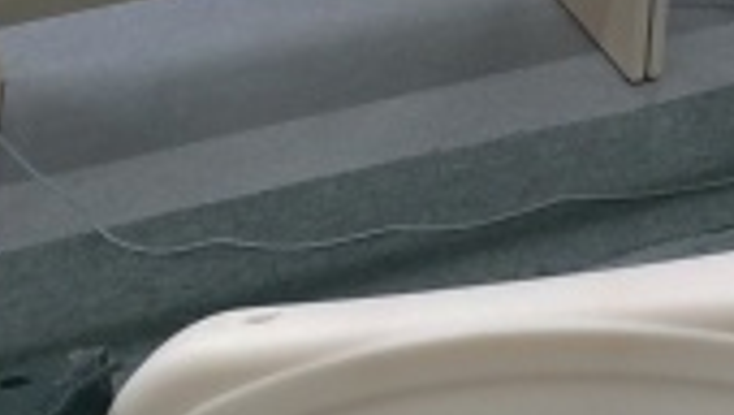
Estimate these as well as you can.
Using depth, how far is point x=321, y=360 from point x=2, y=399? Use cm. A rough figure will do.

3 centimeters.

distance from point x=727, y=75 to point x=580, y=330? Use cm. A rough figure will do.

171 centimeters.

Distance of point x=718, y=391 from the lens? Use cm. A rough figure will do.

8 centimeters.

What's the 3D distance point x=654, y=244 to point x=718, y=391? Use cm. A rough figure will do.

132 centimeters.

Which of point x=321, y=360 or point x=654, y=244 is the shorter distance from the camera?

Point x=321, y=360.

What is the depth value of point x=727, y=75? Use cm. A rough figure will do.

165 centimeters.

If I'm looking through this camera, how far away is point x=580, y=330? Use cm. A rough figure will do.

8 centimeters.

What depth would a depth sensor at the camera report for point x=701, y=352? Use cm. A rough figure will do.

8 centimeters.

